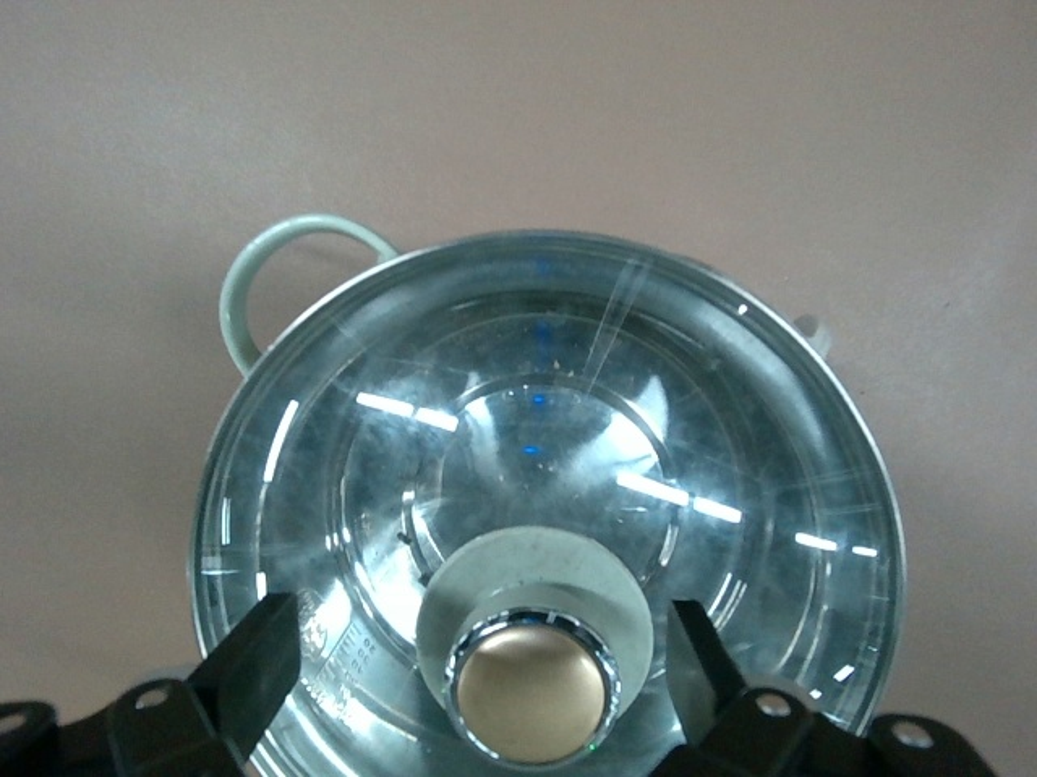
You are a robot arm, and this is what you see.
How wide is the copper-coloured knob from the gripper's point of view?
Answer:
Around 3.6 cm.
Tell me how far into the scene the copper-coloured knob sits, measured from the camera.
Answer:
Around 15.0 cm.
